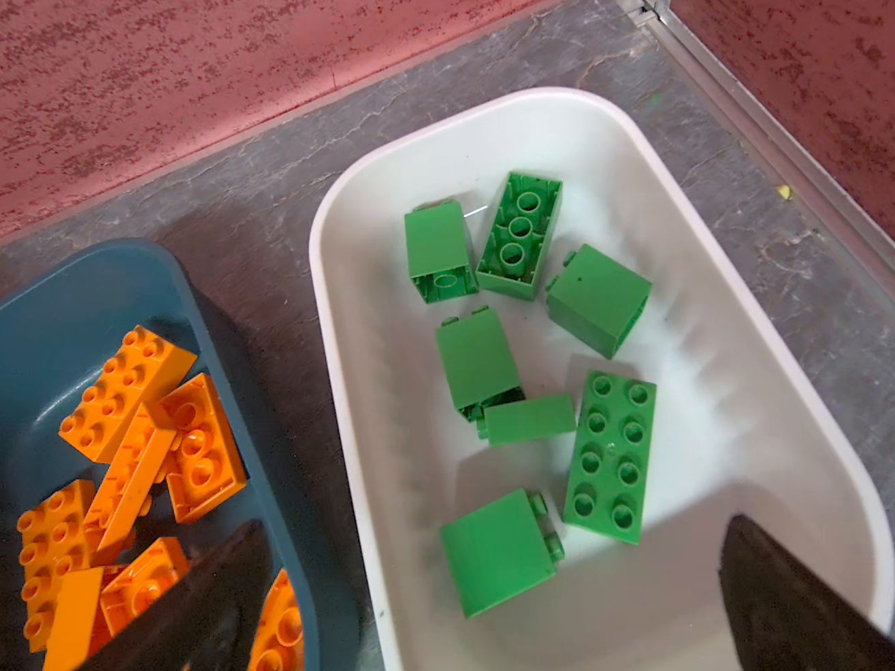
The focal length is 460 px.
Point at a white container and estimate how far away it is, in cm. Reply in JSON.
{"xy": [621, 634], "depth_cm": 18.9}
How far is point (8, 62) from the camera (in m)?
0.281
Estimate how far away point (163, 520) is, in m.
0.237
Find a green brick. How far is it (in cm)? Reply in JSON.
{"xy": [503, 558], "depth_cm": 17.9}
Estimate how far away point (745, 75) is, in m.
0.359
